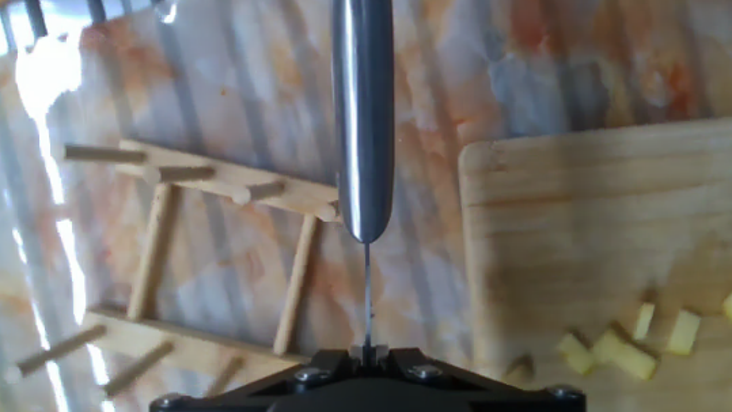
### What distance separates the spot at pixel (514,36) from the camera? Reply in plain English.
The scene depth at the spot at pixel (514,36) is 38.5 centimeters.

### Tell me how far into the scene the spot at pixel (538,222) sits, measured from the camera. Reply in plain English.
The depth of the spot at pixel (538,222) is 37.4 centimeters.

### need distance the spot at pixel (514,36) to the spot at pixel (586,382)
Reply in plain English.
As the crow flies, the spot at pixel (514,36) to the spot at pixel (586,382) is 22.0 centimeters.

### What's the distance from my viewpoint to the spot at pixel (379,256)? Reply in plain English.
Looking through the camera, the spot at pixel (379,256) is about 39.6 centimeters away.

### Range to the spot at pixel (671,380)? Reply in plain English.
The spot at pixel (671,380) has a depth from the camera of 37.6 centimeters.

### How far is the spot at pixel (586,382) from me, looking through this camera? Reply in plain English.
Seen from the camera, the spot at pixel (586,382) lies at a depth of 37.8 centimeters.

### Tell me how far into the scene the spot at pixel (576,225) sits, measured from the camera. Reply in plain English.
Seen from the camera, the spot at pixel (576,225) lies at a depth of 37.3 centimeters.

